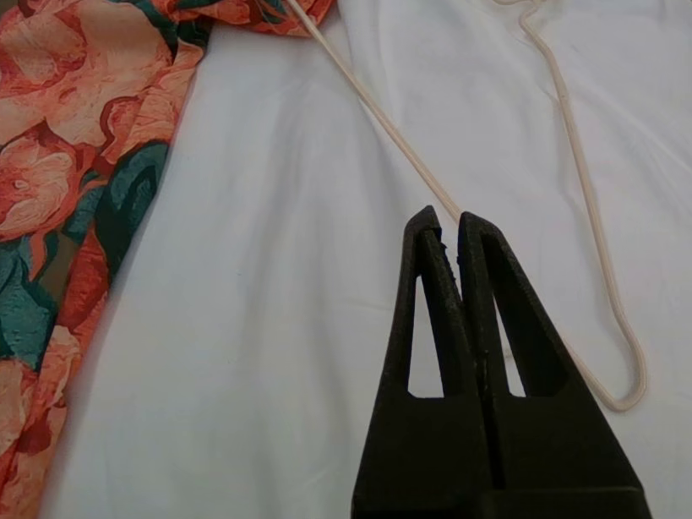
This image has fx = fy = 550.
How much distance separates the camera from the point at 21,117 (centimetres)? Digits only. 31.4
Distance from the point at 326,194 to the point at 356,330 (centimetres)? Digits only. 7.0
How far does the point at 230,330 sit from the point at 21,117 (centimetres)? Digits only. 17.5
How far is the point at 326,194 from where the picture was taken (centimetres)? Digits only. 27.1
Length of the straight line joining the point at 88,62 and the point at 2,434 (centimetres)? Digits only. 20.6
